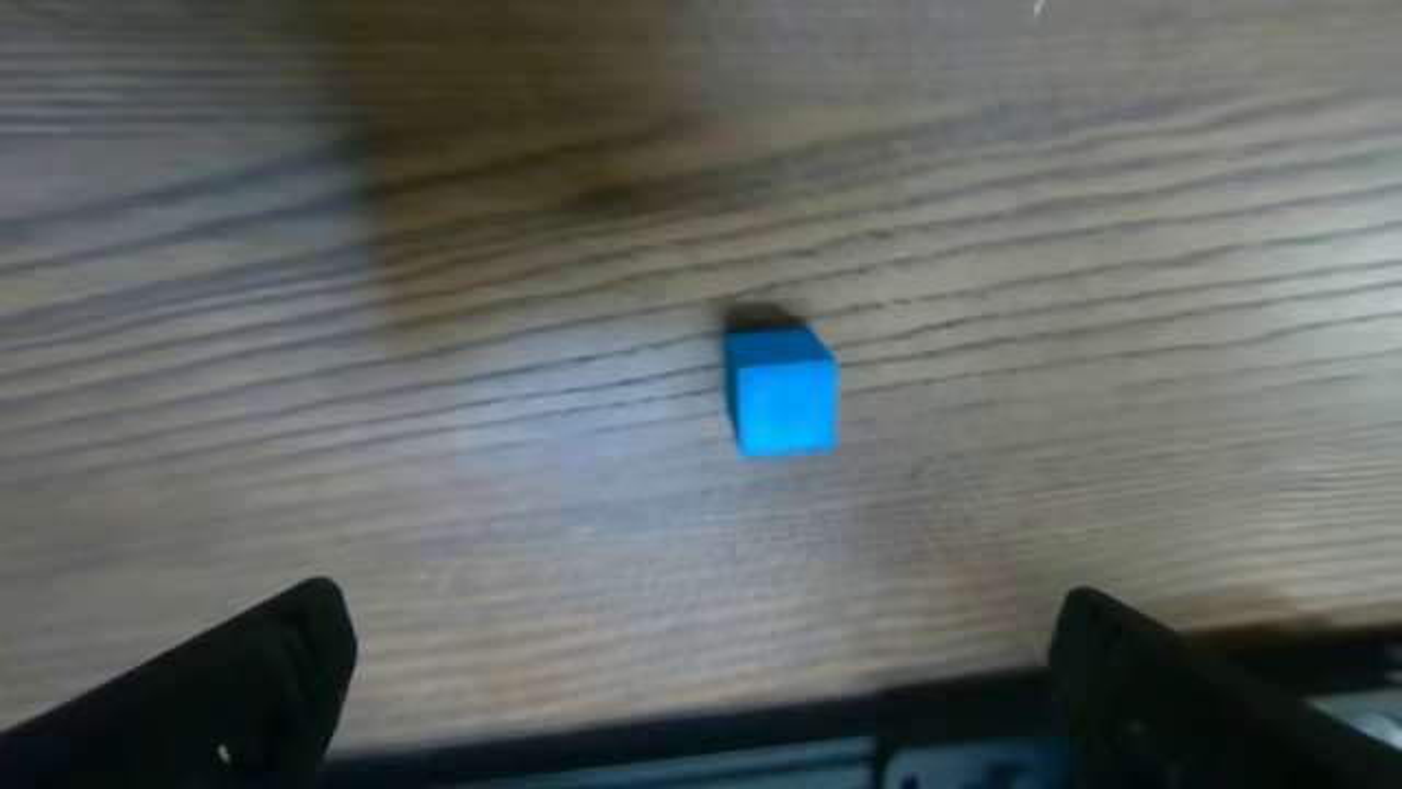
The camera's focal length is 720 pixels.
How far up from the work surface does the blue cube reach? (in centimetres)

3 centimeters

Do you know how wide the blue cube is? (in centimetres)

3 centimeters

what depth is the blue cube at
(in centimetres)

19 centimeters

